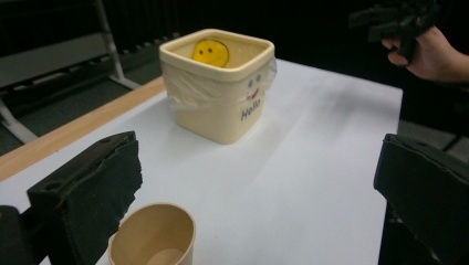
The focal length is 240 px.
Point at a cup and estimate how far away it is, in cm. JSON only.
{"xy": [152, 236], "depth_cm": 26.0}
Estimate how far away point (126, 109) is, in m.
0.558
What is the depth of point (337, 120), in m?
0.506
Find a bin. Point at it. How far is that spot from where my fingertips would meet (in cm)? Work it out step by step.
Where the fingertips would meet: at (254, 148), depth ≈ 11.4 cm
Bin: at (218, 94), depth ≈ 37.1 cm
Forward = object depth − fingertip depth = 37.1 − 11.4 = 25.7 cm
Right of the fingertips ≈ -3.4 cm
Down from the fingertips ≈ -6.7 cm
Straight-line distance = √(forward² + right² + down²) = √(25.7² + (-3.4)² + (-6.7)²) = 26.8 cm
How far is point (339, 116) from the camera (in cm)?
51.8
